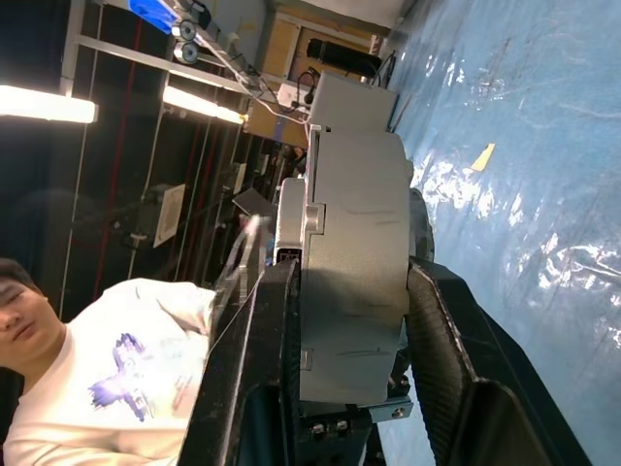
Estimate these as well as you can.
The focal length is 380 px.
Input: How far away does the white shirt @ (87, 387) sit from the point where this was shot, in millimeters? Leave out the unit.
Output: 775
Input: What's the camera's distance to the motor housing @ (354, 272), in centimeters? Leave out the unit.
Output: 9.0
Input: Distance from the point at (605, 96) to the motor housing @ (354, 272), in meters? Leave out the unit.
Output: 0.206
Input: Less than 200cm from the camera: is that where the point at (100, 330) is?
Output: yep
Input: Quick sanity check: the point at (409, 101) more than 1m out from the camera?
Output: nope
